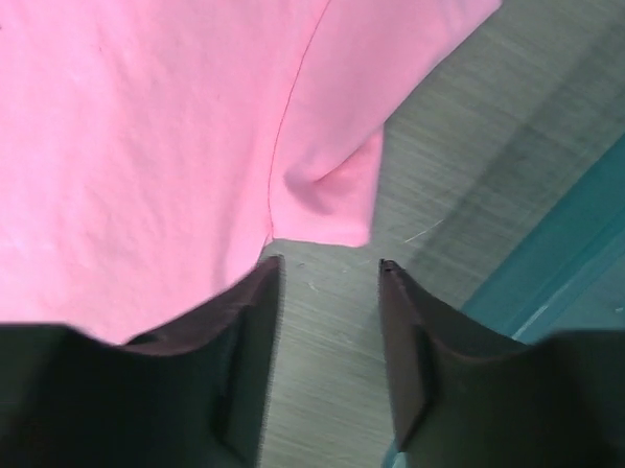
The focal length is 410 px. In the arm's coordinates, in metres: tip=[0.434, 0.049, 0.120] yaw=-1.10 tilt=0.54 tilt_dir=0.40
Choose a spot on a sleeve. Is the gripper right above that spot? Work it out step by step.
Sleeve: at (391, 21)
Going straight down, the gripper lands at: (324, 190)
Error right in the picture: about 0.035 m
Error up in the picture: about 0.093 m
Picture right, in the arm's axes = (cos(yaw), sin(yaw)) = (cos(-1.10), sin(-1.10)) = (0.454, -0.891)
Picture up, in the arm's axes = (-sin(yaw), cos(yaw)) = (0.891, 0.454)
Move = error right * picture right + error up * picture up = 0.035 * (0.454, -0.891) + 0.093 * (0.891, 0.454) = (0.099, 0.011) m
Target = tip + move = (0.434, 0.049) + (0.099, 0.011) = (0.533, 0.060) m
Length of the move = sqrt(0.099^2 + 0.011^2) = 0.100 m
Lined up (within 0.02 m)? 0.100 >= 0.02, so no
